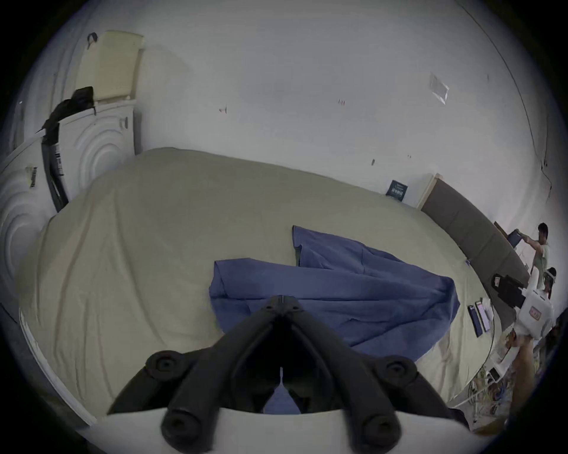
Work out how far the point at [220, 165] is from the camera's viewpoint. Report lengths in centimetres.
72.9
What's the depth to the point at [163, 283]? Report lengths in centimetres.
24.2
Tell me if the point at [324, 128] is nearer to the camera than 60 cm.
no
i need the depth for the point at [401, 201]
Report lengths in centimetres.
112.4
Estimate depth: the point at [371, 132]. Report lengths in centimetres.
83.8
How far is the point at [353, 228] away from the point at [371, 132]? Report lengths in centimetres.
71.7
